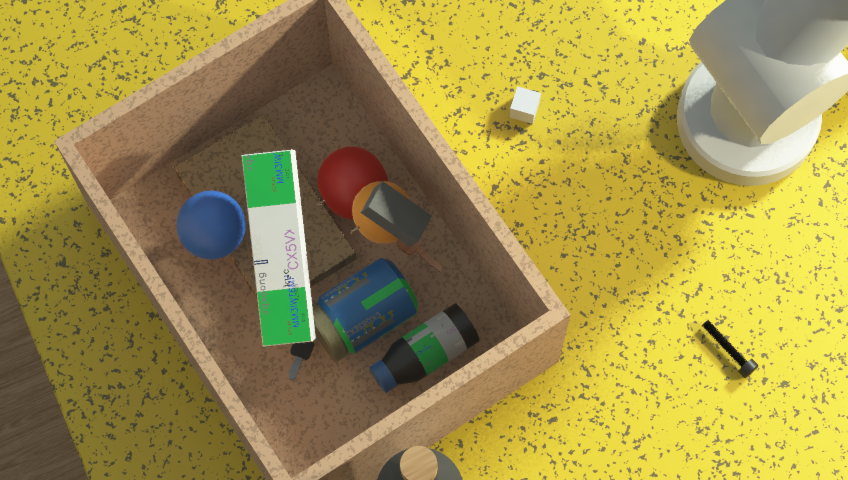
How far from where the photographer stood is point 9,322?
2789 mm

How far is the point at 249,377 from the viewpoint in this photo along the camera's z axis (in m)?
1.867

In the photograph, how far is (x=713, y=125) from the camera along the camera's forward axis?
1.911 meters

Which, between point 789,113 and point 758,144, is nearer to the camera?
point 789,113

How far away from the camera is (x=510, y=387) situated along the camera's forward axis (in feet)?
6.025

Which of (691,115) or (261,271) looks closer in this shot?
(261,271)

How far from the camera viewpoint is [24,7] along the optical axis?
6.539ft

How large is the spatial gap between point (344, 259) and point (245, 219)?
0.350 feet

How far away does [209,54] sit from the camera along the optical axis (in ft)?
5.875

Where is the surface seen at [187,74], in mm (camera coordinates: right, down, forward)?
(-220, -154, 1785)

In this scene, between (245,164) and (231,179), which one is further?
(231,179)

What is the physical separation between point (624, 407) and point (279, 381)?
336mm

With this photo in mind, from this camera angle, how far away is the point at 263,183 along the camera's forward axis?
5.845 ft

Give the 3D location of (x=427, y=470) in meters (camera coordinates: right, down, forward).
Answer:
(0.003, 0.185, 1.536)

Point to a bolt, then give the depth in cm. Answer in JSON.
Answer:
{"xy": [730, 349], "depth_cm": 186.3}

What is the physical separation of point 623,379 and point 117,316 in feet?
1.641

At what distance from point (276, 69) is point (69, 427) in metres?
0.403

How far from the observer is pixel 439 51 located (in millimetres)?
1975
